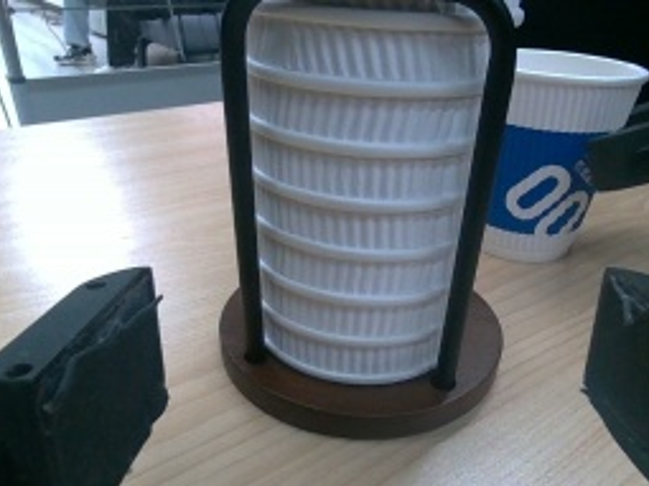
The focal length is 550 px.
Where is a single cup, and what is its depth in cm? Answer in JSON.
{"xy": [553, 153], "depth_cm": 24.9}
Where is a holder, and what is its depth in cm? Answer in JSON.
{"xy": [362, 408], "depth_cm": 17.4}
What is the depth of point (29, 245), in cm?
27.8
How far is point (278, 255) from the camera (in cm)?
16.8
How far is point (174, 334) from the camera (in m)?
0.22
